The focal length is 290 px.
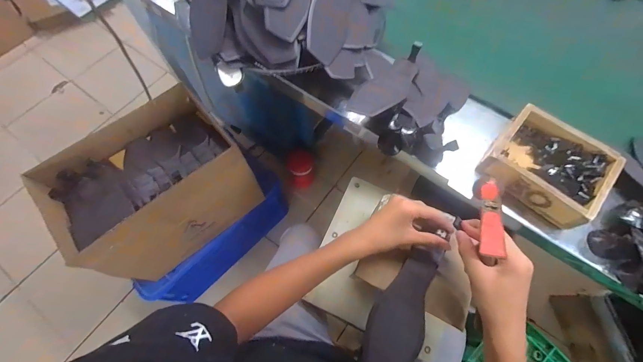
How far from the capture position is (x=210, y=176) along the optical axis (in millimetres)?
781

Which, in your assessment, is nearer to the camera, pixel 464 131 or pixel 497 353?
pixel 497 353

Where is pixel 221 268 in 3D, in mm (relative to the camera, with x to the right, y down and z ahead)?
(-396, 344, 1143)

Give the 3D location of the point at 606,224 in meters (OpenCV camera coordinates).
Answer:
(0.499, 0.077, 0.507)

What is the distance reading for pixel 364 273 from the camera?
0.459 meters

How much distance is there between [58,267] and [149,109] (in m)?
1.082

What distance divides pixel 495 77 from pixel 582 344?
1.010 meters

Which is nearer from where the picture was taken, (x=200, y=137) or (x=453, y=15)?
(x=200, y=137)

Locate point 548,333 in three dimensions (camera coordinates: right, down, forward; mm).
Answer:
(902, 606, 1150)

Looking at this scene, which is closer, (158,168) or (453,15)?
(158,168)

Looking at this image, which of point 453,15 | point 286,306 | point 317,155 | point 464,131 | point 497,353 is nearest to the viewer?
point 497,353

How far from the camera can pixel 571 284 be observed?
1.163 metres

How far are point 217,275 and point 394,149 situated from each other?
0.897 metres

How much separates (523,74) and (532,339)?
2.691 ft

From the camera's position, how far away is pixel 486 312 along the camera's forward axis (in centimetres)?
34.4

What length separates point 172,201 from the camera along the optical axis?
28.67 inches

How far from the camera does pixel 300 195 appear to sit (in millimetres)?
1304

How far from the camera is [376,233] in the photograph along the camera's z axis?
41.8 cm

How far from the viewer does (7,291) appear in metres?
1.273

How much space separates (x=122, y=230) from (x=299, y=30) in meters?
0.589

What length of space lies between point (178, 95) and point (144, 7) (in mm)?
220

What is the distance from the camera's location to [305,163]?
127.0cm

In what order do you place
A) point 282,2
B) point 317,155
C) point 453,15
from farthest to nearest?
1. point 317,155
2. point 453,15
3. point 282,2
